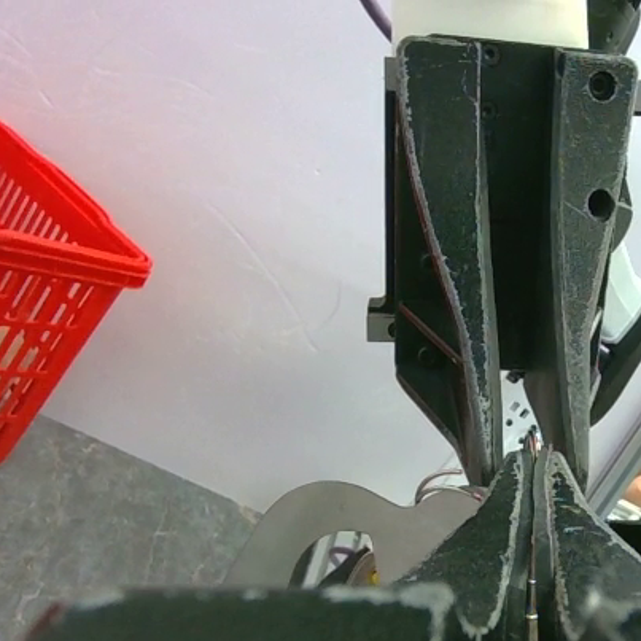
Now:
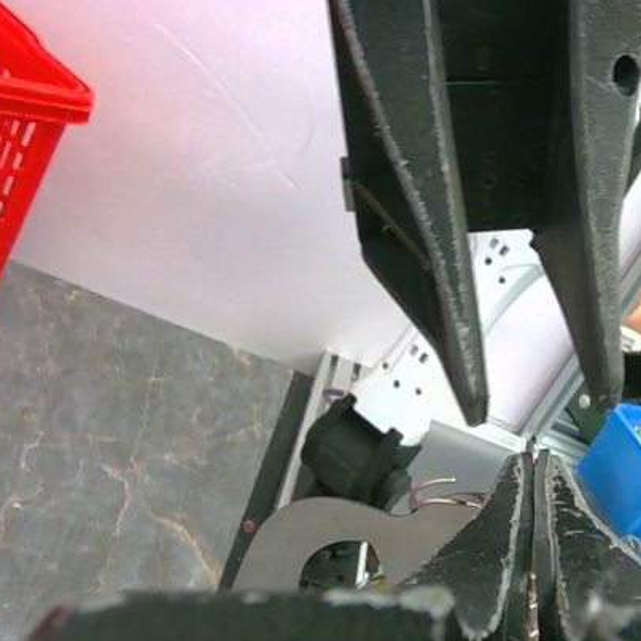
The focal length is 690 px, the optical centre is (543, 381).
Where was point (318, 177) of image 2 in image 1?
[340, 342]
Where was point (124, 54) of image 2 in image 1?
[177, 232]
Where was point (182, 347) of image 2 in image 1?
[189, 502]
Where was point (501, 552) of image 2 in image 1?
on the gripper
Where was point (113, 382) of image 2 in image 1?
[119, 535]
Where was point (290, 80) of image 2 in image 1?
[324, 258]
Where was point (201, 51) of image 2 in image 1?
[247, 231]
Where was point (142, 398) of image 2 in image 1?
[146, 552]
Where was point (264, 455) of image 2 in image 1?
hidden
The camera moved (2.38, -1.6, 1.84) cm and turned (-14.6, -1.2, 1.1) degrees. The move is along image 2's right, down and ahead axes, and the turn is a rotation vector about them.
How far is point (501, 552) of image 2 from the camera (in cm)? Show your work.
Match in image 1: it moves with the camera, so can't triangulate
Depth ~ 9.0 cm
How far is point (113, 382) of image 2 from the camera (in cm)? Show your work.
Match in image 1: (119, 535)
Lens distortion: small
Without the rotation = (119, 535) rotated by (14.6, 1.2, -1.1) degrees = (150, 364)
Parallax in x = 150 - 113 = 37 px
Pixels from centre = 150 - 543 = -393 px
Depth = (focal length * move right - pixels from centre * move ahead) / parallax = (690 * 2.38 - (-393) * 1.84) / 37 = (1642.2 - (-723.12)) / 37 = 2365.32 / 37 = 63.9 cm
